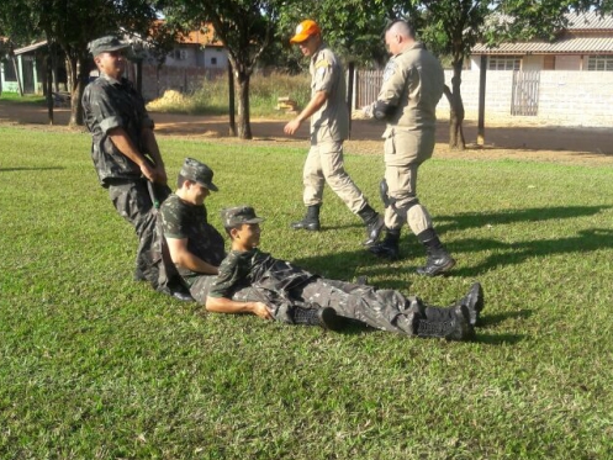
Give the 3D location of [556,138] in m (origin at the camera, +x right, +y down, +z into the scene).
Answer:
(7.08, -2.59, 22.12)

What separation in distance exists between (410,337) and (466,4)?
40.1 feet

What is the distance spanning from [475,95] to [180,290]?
28333 millimetres

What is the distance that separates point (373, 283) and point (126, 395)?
2.38 meters

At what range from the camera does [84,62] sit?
2204 cm

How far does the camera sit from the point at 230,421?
3.31 meters

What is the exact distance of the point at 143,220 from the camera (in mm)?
5201

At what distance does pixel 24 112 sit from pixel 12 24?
1173 centimetres

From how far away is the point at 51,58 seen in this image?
31414 millimetres

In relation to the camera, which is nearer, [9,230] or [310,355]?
[310,355]

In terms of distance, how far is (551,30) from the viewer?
14217 millimetres

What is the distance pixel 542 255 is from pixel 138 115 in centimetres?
339

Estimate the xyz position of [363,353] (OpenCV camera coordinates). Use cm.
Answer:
(30, 64, 408)

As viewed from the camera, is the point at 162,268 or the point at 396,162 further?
the point at 396,162

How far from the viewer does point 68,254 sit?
6184 mm

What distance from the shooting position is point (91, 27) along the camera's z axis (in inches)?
823

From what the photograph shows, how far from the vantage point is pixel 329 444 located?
123 inches

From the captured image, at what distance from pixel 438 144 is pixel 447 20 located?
4020mm

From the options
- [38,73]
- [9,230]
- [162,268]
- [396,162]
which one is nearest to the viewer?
[162,268]

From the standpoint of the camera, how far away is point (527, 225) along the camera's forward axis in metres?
7.72

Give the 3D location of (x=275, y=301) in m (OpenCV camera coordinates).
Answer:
(-0.18, 0.42, 4.52)

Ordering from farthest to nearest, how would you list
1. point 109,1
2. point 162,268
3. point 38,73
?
point 38,73
point 109,1
point 162,268

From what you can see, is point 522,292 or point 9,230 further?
point 9,230
